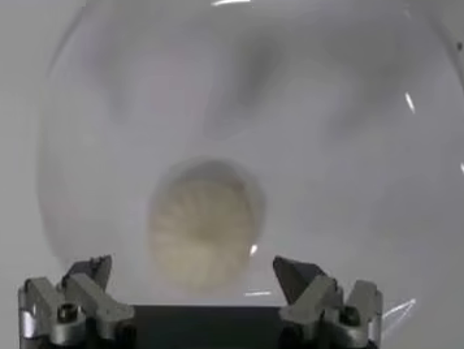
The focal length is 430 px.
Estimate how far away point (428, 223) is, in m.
0.32
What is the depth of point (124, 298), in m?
0.33
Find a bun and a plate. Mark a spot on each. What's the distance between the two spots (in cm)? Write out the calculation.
Bun: at (202, 229), depth ≈ 32.2 cm
Plate: at (325, 119), depth ≈ 32.1 cm
Offset in the image plane ≈ 12.5 cm
Depth offset = 32.2 − 32.1 = 0.1 cm
Straight-line distance = √(offset in the image plane² + depth offset²) = √(12.5² + 0.1²) = 12.5 cm
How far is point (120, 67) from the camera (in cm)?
31.6
